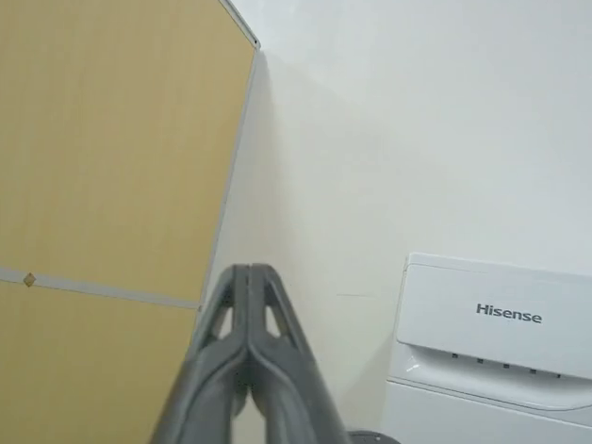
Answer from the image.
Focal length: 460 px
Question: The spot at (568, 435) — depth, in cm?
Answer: It's about 40.0 cm away.

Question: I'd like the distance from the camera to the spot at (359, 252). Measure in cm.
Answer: 106.4 cm from the camera.

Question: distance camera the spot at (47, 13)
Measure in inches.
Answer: 26.4 in.

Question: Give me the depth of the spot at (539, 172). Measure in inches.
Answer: Roughly 38.8 in from the viewpoint.

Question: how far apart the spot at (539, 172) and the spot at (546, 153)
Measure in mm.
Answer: Looks like 45 mm.

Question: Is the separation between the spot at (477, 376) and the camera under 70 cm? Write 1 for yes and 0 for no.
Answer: 1

